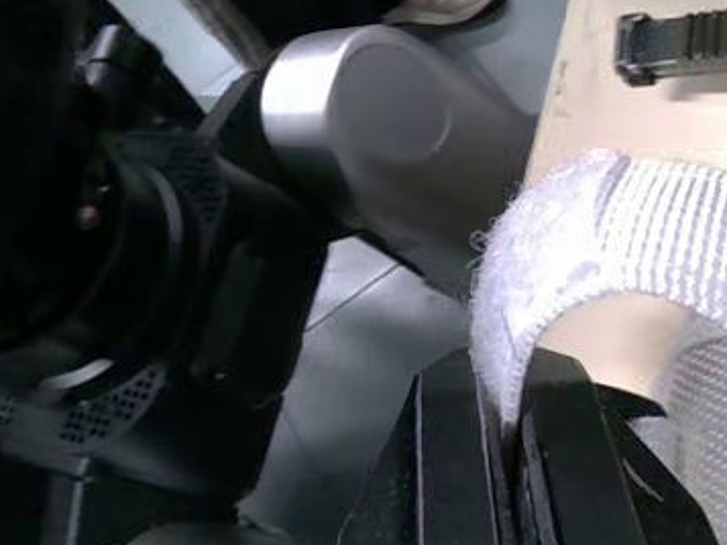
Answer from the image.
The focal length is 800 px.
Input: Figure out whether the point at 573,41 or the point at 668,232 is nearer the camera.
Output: The point at 668,232
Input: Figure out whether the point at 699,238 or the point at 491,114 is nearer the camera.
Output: The point at 699,238
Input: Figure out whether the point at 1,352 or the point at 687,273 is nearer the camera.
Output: The point at 687,273
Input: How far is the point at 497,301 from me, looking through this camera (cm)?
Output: 7.9 cm
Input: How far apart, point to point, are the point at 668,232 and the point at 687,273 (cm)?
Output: 0.4 cm
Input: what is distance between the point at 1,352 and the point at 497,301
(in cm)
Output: 21.6 cm
